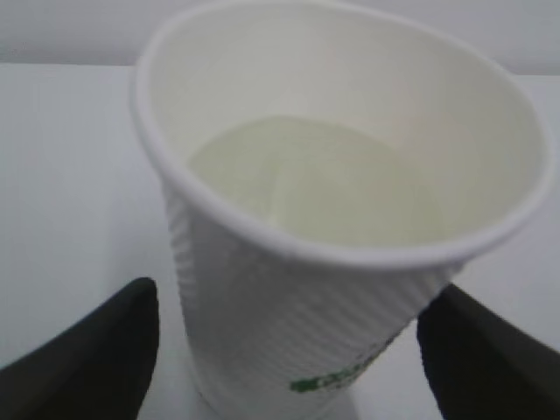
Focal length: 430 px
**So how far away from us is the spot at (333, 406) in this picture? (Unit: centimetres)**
14.5 centimetres or so.

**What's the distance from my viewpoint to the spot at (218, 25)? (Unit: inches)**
3.9 inches.

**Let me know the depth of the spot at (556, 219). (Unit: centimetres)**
I'd say 24.1 centimetres.

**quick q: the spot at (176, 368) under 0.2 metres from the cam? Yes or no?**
Yes

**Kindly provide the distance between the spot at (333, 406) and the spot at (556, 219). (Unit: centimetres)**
Just about 17.6 centimetres.

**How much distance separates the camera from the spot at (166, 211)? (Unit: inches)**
The spot at (166, 211) sits about 7.8 inches away.

